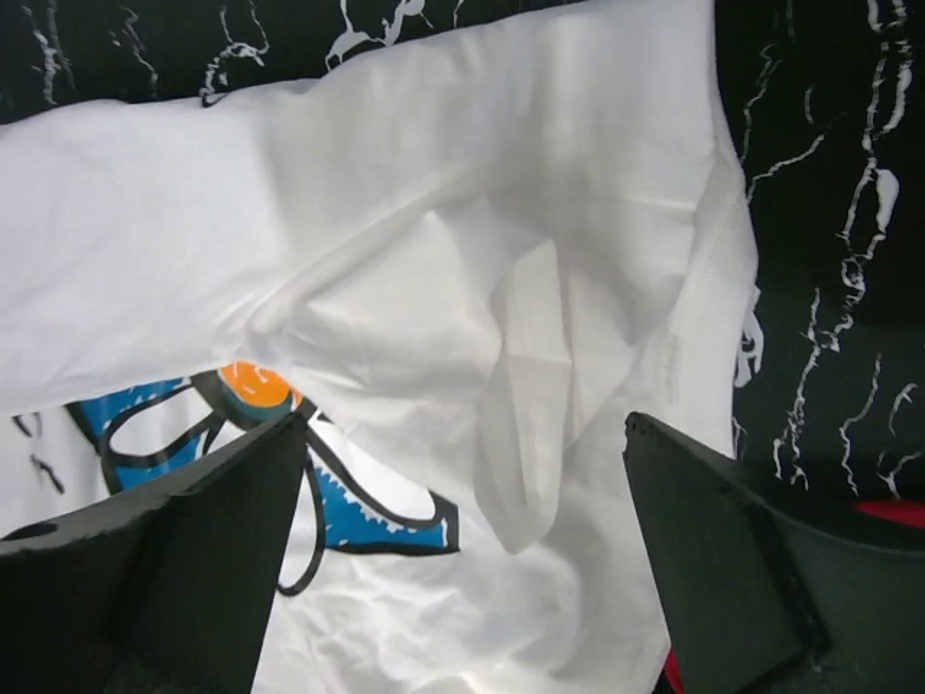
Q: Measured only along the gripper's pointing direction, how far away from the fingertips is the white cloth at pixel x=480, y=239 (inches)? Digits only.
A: 4.7
